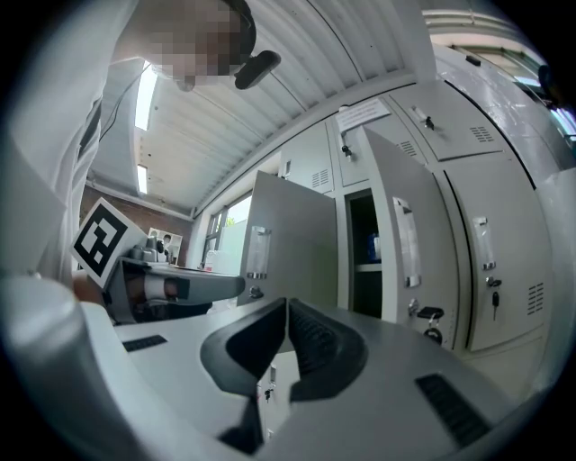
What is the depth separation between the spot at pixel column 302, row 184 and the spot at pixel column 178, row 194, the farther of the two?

About 8.1 ft.

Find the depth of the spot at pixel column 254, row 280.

About 0.8 ft.

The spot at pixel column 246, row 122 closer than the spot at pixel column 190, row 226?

Yep.

